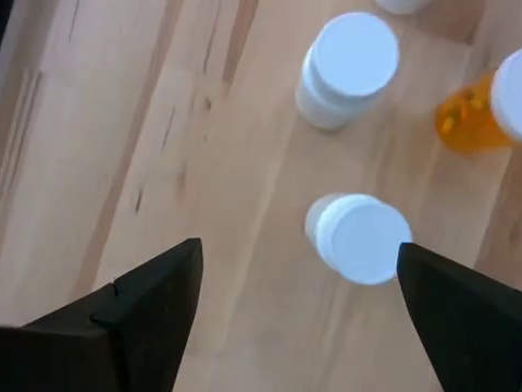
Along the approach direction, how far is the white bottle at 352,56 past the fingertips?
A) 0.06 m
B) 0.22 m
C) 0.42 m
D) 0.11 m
A) 0.06 m
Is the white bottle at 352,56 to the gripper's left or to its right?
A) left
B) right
B) right
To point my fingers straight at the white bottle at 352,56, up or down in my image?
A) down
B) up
B) up
